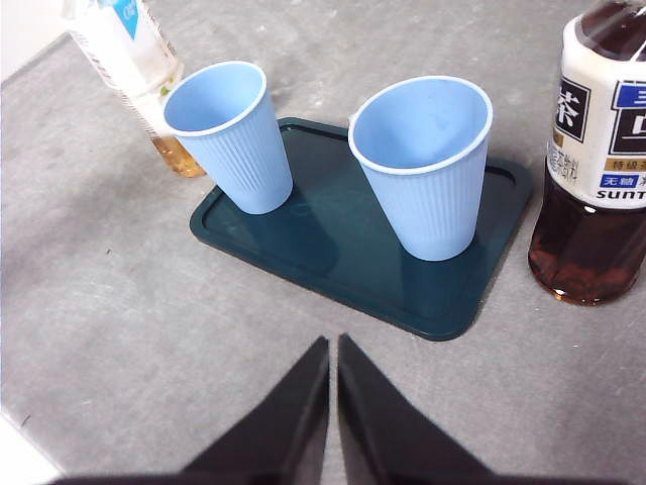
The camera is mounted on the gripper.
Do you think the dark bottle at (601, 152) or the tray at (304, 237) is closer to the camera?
The dark bottle is closer to the camera.
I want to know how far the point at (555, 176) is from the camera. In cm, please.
Close to 22.9 centimetres.
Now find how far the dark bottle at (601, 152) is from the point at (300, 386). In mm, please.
My estimate is 170 millimetres.
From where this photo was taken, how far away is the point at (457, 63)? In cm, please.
I'd estimate 46.2 centimetres.
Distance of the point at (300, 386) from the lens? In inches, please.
3.6 inches, roughly.
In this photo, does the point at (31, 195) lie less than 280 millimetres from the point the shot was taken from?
No.
